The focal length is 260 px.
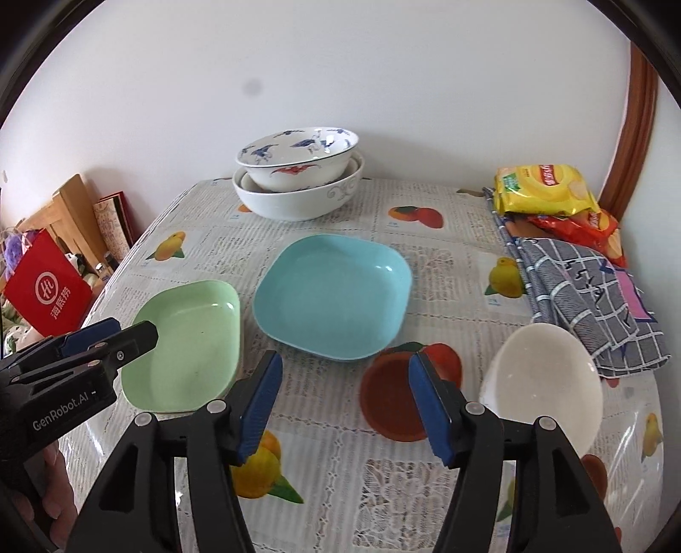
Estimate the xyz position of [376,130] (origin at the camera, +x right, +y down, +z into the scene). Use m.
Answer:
(0.055, -0.281, 0.397)

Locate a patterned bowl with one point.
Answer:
(298, 158)

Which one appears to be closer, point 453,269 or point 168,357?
point 168,357

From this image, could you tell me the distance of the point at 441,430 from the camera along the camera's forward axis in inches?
2.72

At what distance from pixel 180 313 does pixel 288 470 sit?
0.656 feet

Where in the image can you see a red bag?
(47,289)

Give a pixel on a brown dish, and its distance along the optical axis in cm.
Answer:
[396, 391], 18.9 cm

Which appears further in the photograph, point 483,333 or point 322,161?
point 322,161

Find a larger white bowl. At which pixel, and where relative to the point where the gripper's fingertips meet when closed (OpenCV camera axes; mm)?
(298, 200), offset (-58, -144, 170)

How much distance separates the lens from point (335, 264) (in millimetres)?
293

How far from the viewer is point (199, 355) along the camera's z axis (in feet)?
0.735

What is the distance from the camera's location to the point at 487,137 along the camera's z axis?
0.365 metres

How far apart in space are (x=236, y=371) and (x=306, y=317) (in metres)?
0.090

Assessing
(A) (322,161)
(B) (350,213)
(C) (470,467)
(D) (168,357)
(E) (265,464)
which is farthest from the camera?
(B) (350,213)

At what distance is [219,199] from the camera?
42.3 cm

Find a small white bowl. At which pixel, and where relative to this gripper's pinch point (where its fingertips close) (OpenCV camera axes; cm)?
[545, 383], offset (18.1, 4.9, 4.8)

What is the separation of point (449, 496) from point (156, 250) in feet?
1.604

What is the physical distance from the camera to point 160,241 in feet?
1.168

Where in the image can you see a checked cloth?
(587,289)

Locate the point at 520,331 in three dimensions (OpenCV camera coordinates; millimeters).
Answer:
(136, 32, 170)

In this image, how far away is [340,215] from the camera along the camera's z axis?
1.214 feet

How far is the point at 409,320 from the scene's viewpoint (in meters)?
0.253

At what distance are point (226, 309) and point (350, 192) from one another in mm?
214
